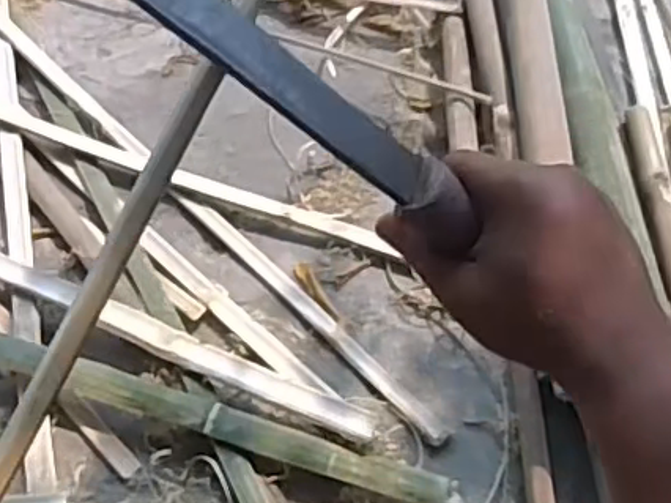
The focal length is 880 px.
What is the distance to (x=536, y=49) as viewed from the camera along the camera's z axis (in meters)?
1.037

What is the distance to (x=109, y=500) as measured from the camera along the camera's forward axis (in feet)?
2.783

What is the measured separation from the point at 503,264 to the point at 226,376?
0.520m

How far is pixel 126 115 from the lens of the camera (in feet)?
3.550

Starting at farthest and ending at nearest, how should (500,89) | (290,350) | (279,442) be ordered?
(500,89) → (290,350) → (279,442)

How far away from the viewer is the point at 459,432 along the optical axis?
35.69 inches

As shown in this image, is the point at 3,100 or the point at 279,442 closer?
the point at 279,442

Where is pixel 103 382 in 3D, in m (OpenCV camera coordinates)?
(-0.232, 0.129, 0.869)

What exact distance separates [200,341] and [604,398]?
23.24 inches

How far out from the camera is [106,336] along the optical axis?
91.0cm

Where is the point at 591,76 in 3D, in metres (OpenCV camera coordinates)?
(0.310, -0.215, 1.089)

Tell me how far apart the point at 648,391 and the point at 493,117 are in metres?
0.697

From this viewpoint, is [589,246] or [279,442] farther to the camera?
[279,442]

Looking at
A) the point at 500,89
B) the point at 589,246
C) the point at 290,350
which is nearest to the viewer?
the point at 589,246

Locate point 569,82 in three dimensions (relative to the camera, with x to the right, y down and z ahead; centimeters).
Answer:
(28.1, -20.5, 107.8)

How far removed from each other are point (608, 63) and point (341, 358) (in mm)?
552

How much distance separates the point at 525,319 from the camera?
397 mm

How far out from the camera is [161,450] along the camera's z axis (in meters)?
0.862

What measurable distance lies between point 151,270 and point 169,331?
82 millimetres

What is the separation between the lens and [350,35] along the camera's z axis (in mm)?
1179

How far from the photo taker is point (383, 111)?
1104 mm

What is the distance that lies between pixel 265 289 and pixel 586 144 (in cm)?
40.1
